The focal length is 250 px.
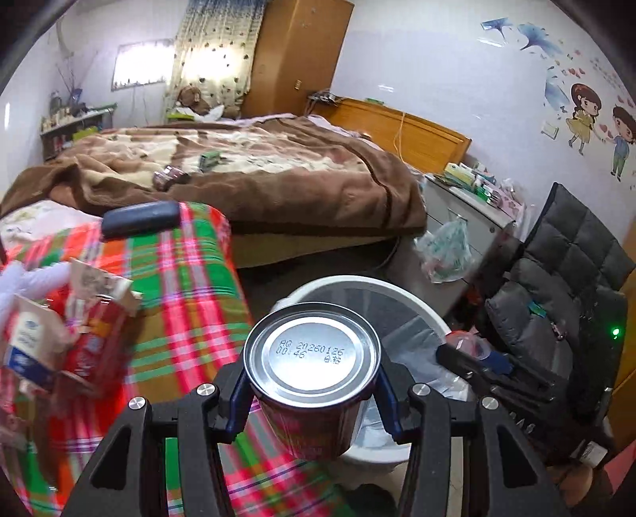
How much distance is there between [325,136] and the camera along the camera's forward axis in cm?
126.5

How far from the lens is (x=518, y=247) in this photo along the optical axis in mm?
606

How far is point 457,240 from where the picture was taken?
2.638 ft

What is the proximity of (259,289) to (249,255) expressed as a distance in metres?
0.221

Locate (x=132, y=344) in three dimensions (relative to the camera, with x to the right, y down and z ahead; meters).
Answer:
(-0.174, 0.063, 0.181)

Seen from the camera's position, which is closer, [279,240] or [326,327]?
[326,327]

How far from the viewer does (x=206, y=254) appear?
0.302 meters

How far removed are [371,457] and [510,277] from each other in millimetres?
816

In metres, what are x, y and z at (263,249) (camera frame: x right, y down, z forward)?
(-0.148, -0.085, 0.694)

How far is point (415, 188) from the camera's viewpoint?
911 mm

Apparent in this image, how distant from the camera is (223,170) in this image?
2.335ft

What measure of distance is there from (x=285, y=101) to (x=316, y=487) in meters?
2.225

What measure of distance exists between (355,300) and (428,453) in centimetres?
29.4

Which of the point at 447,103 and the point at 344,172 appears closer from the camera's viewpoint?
the point at 344,172

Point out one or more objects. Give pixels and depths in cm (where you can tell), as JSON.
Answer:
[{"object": "red drink can", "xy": [312, 355], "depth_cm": 9.2}, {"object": "chair", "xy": [557, 294]}, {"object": "carton", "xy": [27, 345]}, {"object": "plaid tablecloth", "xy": [186, 287], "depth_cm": 24.9}, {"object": "white bin", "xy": [399, 292], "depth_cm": 32.5}, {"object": "bed", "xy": [258, 174], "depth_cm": 67.2}]

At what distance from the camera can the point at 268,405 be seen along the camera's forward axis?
82 mm

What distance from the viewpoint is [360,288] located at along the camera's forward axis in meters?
0.330
